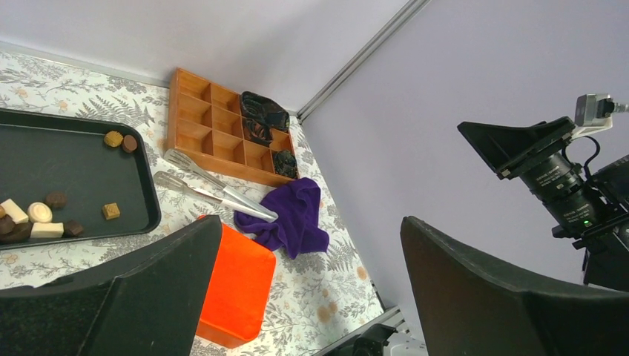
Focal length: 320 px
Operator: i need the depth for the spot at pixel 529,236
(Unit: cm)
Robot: 75.2
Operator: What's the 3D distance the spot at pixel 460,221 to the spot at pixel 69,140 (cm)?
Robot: 89.7
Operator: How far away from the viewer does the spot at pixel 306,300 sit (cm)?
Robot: 74.1
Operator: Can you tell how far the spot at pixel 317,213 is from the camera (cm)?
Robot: 90.0
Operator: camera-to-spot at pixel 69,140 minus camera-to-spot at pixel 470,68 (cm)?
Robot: -26.7
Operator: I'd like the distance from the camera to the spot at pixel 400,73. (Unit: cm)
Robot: 95.9
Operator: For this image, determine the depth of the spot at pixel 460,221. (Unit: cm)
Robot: 85.2
